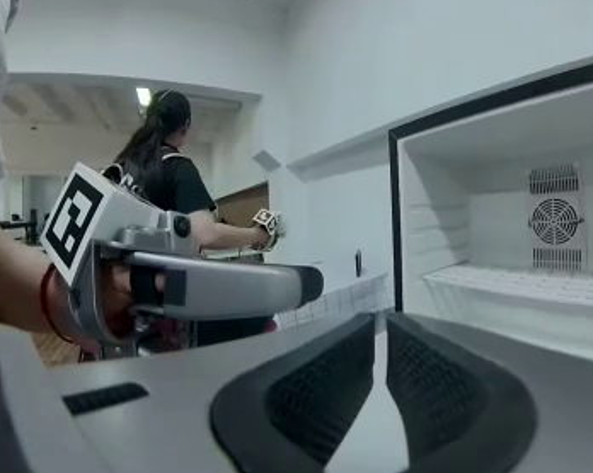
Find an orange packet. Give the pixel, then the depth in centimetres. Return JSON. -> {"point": null, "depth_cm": null}
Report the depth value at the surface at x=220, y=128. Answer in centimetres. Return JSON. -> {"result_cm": 423.9}
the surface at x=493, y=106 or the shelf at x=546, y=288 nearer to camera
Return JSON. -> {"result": "surface at x=493, y=106"}
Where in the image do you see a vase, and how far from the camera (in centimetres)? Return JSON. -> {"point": null, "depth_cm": null}
